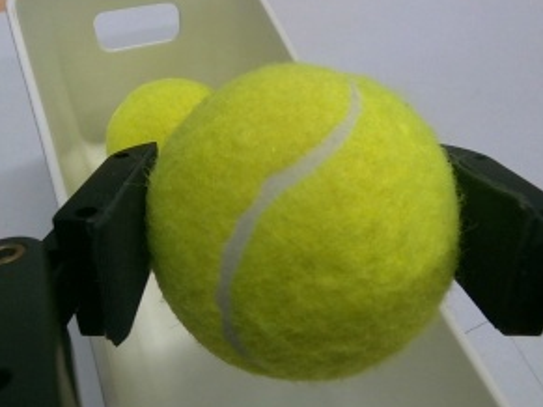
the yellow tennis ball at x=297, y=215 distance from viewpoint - 7.2 centimetres.
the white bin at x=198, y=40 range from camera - 21.2 centimetres.
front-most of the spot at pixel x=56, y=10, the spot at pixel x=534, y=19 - The spot at pixel x=56, y=10.
